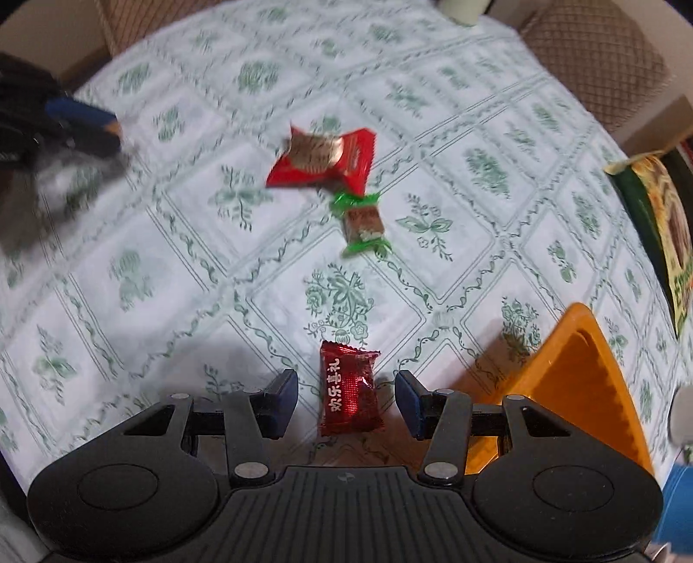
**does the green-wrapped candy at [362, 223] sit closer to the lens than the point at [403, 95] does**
Yes.

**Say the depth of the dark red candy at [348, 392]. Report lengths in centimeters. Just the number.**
16.4

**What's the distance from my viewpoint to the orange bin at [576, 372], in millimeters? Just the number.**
157

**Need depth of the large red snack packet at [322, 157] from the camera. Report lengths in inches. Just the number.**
7.0

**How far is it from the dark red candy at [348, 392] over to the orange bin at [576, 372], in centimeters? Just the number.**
13.9

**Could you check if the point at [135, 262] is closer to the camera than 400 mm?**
Yes.

